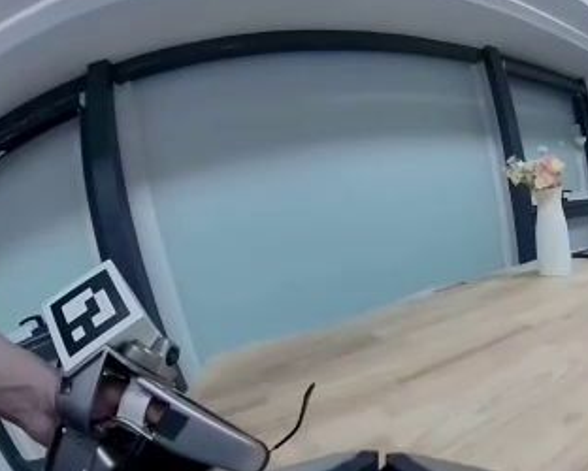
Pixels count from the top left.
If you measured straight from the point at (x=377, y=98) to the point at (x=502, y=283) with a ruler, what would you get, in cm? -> Roughly 93.0 centimetres.
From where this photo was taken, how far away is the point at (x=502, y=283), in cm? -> Roughly 62.2 centimetres.
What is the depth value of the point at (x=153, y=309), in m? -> Roughly 0.971 metres.
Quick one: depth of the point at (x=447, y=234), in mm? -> Roughly 1171 millimetres.
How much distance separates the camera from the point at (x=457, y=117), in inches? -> Roughly 48.3 inches.
